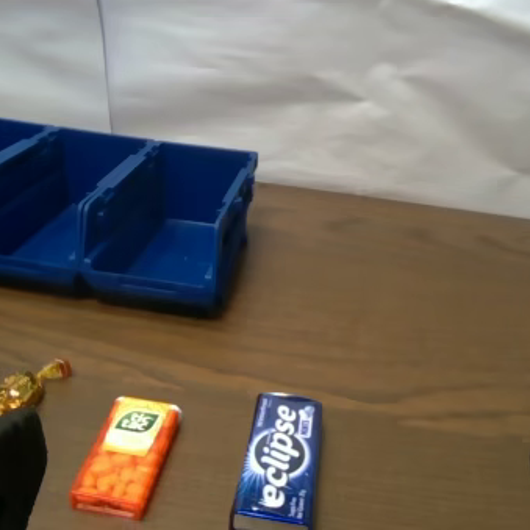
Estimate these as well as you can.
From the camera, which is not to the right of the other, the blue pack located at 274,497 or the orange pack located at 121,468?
The orange pack.
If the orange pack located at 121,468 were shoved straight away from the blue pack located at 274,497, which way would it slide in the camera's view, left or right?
Left.
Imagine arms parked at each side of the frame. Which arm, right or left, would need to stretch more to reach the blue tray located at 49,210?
Right.
